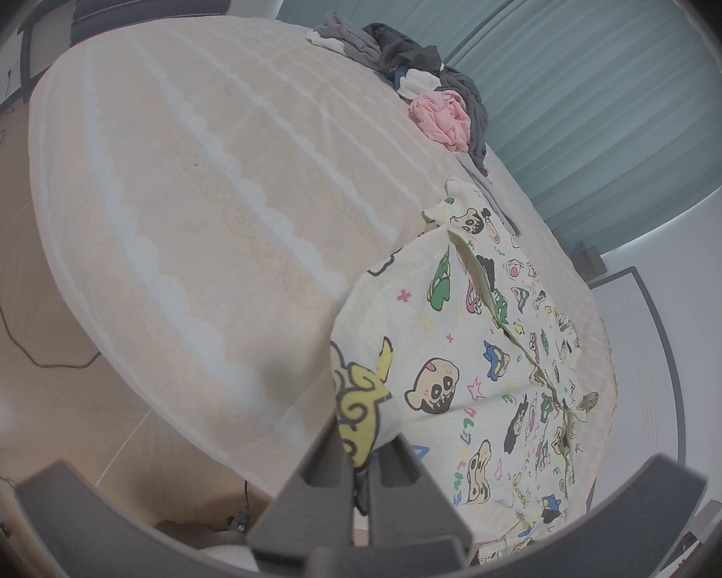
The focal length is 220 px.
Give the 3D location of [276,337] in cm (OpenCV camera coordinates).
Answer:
(-4.5, 2.6, 11.0)

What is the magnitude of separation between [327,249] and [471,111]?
505 millimetres

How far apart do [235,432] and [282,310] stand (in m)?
0.071

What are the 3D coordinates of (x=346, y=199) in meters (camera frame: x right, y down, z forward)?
(-0.012, -0.074, 0.172)

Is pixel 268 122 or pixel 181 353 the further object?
pixel 268 122

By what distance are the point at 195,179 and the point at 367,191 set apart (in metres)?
0.141

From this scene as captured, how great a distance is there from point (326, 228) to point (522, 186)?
1.681m

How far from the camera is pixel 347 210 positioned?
0.168 metres

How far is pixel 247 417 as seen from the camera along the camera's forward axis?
93 millimetres

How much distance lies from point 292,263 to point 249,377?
0.069 meters

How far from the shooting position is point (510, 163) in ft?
3.732

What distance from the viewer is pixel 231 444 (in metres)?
0.086

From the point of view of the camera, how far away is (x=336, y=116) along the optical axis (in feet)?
0.729

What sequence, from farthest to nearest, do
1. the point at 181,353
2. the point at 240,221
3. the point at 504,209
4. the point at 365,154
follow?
1. the point at 504,209
2. the point at 365,154
3. the point at 240,221
4. the point at 181,353

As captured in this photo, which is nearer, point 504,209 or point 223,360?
point 223,360

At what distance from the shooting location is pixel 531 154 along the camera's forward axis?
40.22 inches

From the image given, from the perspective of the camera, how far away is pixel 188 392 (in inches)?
3.25

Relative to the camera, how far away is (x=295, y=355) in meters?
0.112

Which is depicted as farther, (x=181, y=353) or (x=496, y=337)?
(x=496, y=337)

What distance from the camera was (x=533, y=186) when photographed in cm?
114.5

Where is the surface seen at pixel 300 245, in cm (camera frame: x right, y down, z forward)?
(-3.9, -2.8, 13.5)

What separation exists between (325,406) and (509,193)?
0.846 metres

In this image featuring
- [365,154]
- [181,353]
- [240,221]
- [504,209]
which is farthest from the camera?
[504,209]
